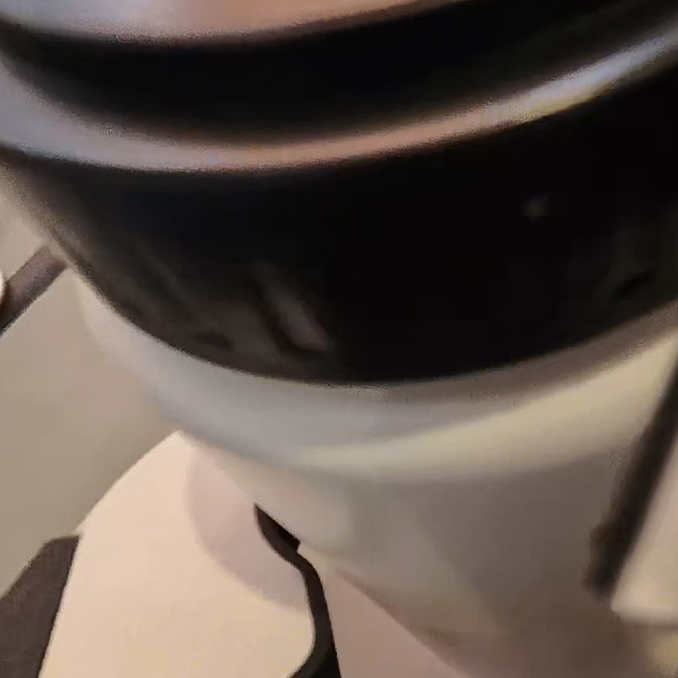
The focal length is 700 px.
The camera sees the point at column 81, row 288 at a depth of three hundred forty-seven millimetres.
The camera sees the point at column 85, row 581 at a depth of eighty-seven millimetres.
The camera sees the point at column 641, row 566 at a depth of forty-one millimetres.
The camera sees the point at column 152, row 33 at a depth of thirty-seven millimetres.
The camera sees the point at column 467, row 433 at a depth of forty-six millimetres.
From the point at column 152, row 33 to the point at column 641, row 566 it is forty millimetres.
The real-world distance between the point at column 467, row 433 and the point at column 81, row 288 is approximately three hundred twenty-one millimetres.
